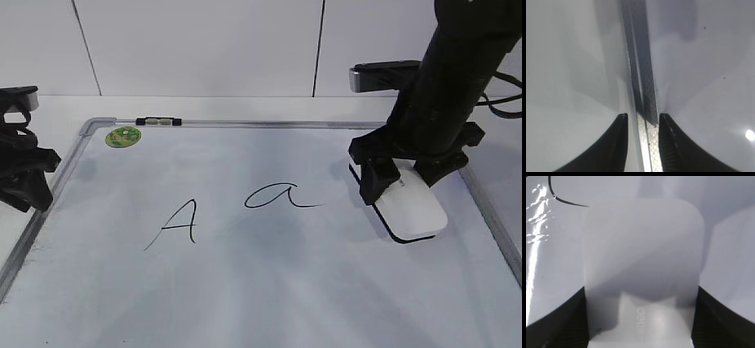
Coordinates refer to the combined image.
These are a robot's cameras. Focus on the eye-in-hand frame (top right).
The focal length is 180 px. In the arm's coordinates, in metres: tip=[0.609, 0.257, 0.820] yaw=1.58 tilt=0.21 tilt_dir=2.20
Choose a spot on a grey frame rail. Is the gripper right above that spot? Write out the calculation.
Grey frame rail: at (640, 71)
Where the gripper would land: (640, 118)
Offset right in the picture ≈ 0.000 m
Offset up in the picture ≈ 0.035 m
Picture right, in the arm's axes = (cos(yaw), sin(yaw)) = (cos(1.58), sin(1.58)) = (-0.009, 1.000)
Picture up, in the arm's axes = (-sin(yaw), cos(yaw)) = (-1.000, -0.009)
Move = offset right · picture right + offset up · picture up = 0.000 · (-0.009, 1.000) + 0.035 · (-1.000, -0.009) = (-0.035, 0.000) m
Goal = tip + move = (0.609, 0.257) + (-0.035, 0.000) = (0.574, 0.257) m
Length of the move = √((-0.035)² + 0.000²) = 0.035 m
Lined up (within 0.02 m)? 0.035 ≥ 0.02, so no
